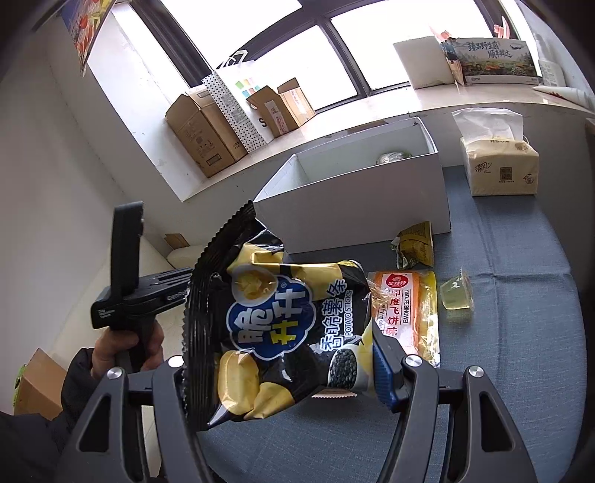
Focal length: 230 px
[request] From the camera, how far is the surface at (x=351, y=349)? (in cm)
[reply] about 8.2 cm
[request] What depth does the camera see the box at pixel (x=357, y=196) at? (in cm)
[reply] about 28.7 cm
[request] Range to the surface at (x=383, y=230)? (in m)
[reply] about 0.311 m
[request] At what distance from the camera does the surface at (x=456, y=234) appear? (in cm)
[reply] about 25.6 cm
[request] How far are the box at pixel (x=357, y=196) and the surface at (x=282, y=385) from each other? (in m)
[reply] about 0.262 m
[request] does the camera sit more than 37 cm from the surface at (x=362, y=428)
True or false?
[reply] false
